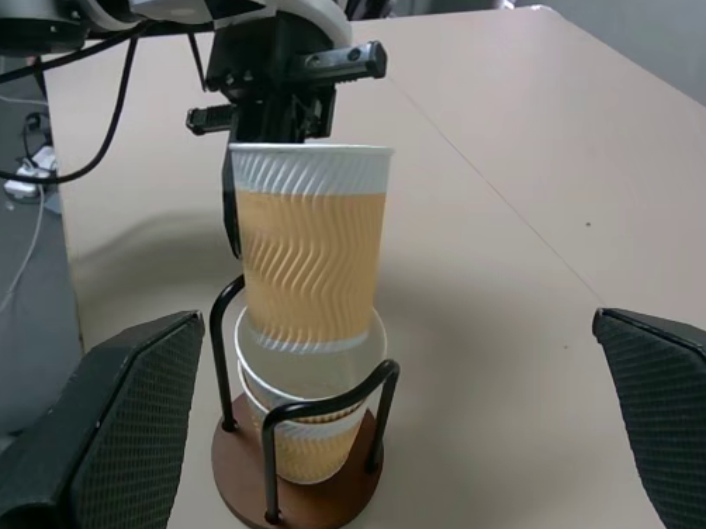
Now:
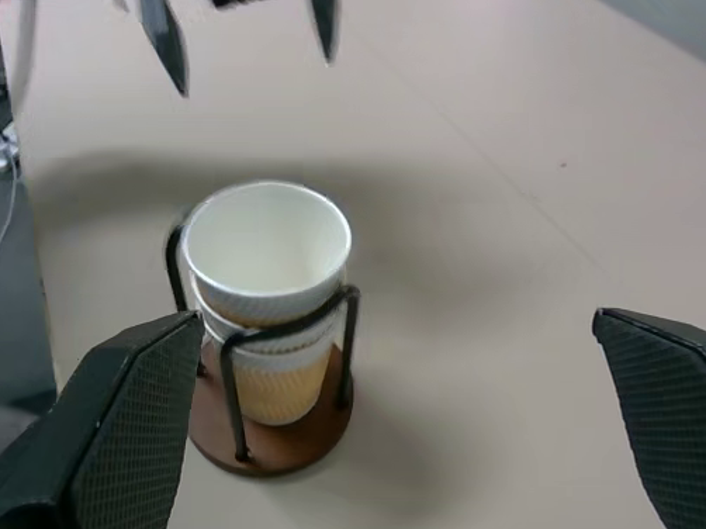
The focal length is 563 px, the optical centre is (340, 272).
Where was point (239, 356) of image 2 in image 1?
[279, 425]
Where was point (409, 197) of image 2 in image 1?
[438, 254]
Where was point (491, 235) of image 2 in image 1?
[519, 295]
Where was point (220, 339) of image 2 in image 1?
[262, 407]
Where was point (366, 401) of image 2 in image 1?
[395, 464]
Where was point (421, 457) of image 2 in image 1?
[449, 525]
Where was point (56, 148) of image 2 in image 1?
[97, 194]
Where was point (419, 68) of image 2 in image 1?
[448, 122]
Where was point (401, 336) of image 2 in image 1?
[430, 397]
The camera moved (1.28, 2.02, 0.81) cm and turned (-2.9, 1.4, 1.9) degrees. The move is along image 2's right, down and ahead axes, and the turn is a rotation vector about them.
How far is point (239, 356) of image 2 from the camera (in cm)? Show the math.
Match in image 1: (279, 425)
Lens distortion: small
Without the rotation = (279, 425) rotated by (2.9, -1.4, -1.9) degrees = (270, 397)
Parallax in y = 397 - 356 = 41 px
Pixels from centre = 397 - 272 = 125 px
Depth = (focal length · move down - pixels from centre · move ahead) / parallax = (563 · 2.02 - 125 · 0.81) / 41 = (1137.26 - 101.25) / 41 = 1036.01 / 41 = 25.3 cm
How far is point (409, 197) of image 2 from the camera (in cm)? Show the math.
Match in image 1: (438, 254)
Lens distortion: small
Without the rotation = (438, 254) rotated by (2.9, -1.4, -1.9) degrees = (423, 223)
Parallax in y = 223 - 197 = 26 px
Pixels from centre = 223 - 272 = -49 px
Depth = (focal length · move down - pixels from centre · move ahead) / parallax = (563 · 2.02 - (-49) · 0.81) / 26 = (1137.26 - (-39.69)) / 26 = 1176.95 / 26 = 45.3 cm
